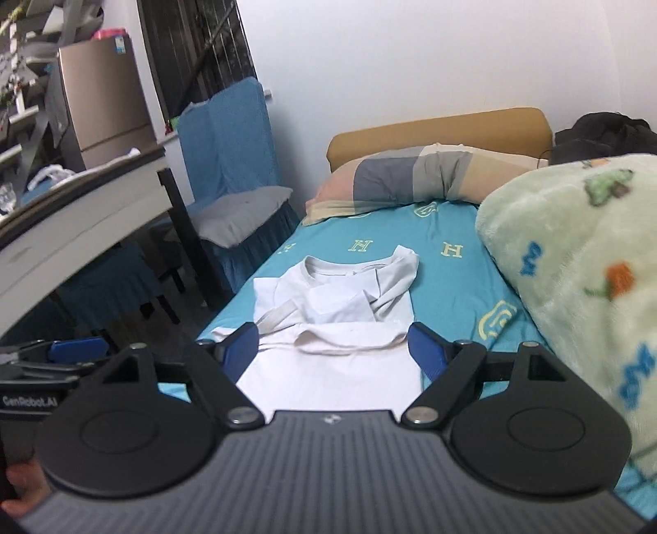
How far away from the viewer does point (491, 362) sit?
83mm

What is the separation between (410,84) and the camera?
987 millimetres

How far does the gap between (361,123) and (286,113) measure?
0.361 meters

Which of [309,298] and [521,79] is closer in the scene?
[309,298]

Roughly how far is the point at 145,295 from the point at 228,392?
4.357ft

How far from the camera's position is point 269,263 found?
711 mm

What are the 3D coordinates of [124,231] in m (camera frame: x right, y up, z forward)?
(-0.581, 0.072, 0.702)

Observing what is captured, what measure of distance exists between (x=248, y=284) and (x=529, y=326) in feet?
1.831

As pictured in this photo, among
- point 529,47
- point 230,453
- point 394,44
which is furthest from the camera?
point 394,44

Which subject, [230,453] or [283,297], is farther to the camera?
[283,297]

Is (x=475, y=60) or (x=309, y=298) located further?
(x=475, y=60)

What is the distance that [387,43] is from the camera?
932 millimetres

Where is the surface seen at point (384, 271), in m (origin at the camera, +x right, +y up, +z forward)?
(0.080, -0.022, 0.484)

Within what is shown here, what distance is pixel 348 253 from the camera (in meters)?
0.649

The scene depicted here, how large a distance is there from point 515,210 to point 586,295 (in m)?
0.177

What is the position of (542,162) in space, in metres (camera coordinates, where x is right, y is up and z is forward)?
(0.610, 0.279, 0.717)

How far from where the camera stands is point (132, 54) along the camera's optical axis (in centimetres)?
138.7

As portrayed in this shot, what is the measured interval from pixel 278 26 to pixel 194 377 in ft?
4.742

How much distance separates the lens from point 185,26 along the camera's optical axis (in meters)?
1.263

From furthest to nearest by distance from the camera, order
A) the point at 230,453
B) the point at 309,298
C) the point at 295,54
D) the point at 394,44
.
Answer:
1. the point at 295,54
2. the point at 394,44
3. the point at 309,298
4. the point at 230,453

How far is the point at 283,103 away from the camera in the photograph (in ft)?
4.104

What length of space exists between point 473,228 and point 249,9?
1363mm

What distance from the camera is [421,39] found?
34.35 inches
